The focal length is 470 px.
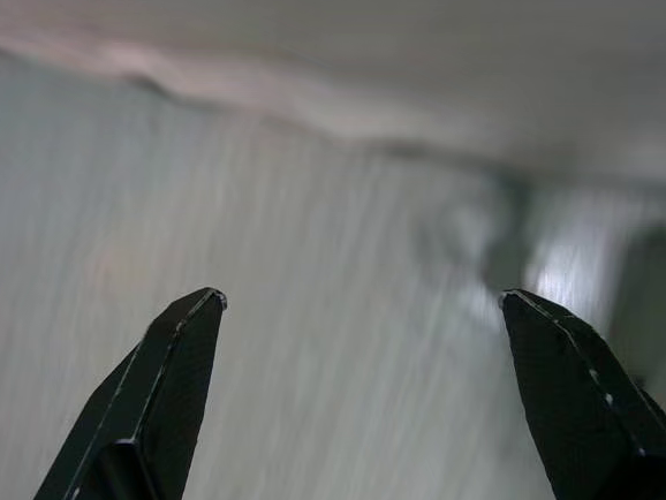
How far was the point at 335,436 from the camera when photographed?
1.783ft

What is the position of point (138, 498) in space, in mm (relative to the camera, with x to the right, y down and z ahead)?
(-29, 37, 70)

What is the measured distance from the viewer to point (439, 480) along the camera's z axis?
498 millimetres

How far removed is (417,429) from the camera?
0.51 m

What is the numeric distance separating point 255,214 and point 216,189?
73 mm

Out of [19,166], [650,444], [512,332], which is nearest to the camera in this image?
[650,444]

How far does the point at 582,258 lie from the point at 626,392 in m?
0.45

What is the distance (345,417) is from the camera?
53.8 centimetres

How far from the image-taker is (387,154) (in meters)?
0.50

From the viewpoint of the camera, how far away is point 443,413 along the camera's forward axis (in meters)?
0.50

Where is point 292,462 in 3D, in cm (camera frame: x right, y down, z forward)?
(-4.9, 25.2, 55.8)

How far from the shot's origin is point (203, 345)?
0.10m

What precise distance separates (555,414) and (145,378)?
2.87 inches

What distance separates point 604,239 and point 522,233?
3.01 inches

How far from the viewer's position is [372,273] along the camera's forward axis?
20.61 inches

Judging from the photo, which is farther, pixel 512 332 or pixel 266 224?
pixel 266 224

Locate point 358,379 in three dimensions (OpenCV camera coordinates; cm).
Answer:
(2.9, 14.6, 53.0)

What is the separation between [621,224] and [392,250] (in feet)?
0.75

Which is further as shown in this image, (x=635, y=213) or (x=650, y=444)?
(x=635, y=213)

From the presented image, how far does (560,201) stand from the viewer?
470 millimetres

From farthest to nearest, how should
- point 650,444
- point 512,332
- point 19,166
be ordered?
point 19,166
point 512,332
point 650,444

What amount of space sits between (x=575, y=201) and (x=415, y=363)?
23.4 cm
